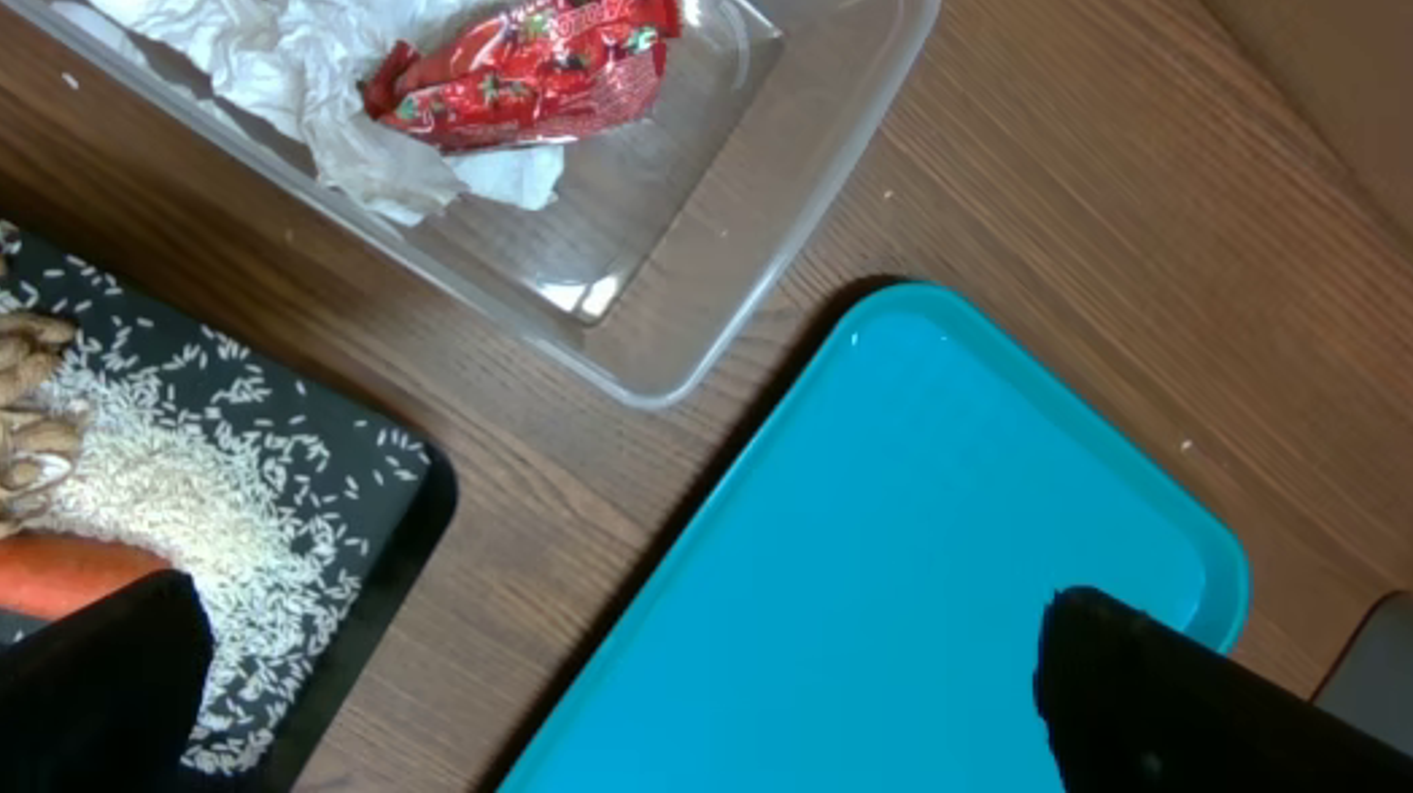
Q: Toward which side of the frame must the black tray at (397,513) be moved to get to the carrot at (39,575)? Say left or right.
A: left
Q: is the red wrapper at (548,76) left or right of the carrot at (39,575) in this picture?
A: right
Q: The red wrapper at (548,76) narrower than 2 cm?
A: no
Q: To place the red wrapper at (548,76) at the black tray at (397,513), would a person move it down or up in the picture?
A: down
